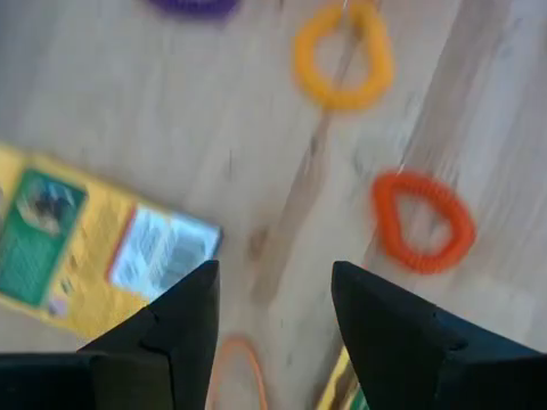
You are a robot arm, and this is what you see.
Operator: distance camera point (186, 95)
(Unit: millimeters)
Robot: I'd say 182 millimeters.
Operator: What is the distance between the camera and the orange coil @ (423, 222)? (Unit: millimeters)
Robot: Depth: 195 millimeters.
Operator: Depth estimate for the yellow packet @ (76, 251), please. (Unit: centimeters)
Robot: Roughly 16.8 centimeters from the viewpoint.
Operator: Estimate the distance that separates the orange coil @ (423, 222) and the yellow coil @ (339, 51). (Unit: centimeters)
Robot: roughly 9.7 centimeters
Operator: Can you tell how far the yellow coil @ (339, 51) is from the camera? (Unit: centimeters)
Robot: 18.9 centimeters or so.
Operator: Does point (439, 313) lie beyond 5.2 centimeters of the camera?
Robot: yes
